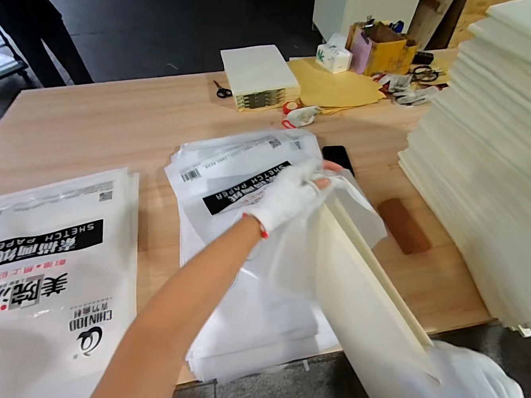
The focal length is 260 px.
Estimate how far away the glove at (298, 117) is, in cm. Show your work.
Opposite edges: (281, 121), (319, 112)
True span ≈ 14.7 cm
Apparent span = sqrt((319 - 281)^2 + (121 - 112)^2) = 39 px
Depth = focal length * true span / apparent span = 260 * 14.7 / 39 = 98.0 cm
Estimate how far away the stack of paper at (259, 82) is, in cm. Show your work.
Opposite edges: (226, 77), (296, 78)
True span ≈ 29.8 cm
Apparent span = sqrt((296 - 226)^2 + (78 - 77)^2) = 70 px
Depth = focal length * true span / apparent span = 260 * 29.8 / 70 = 110.7 cm
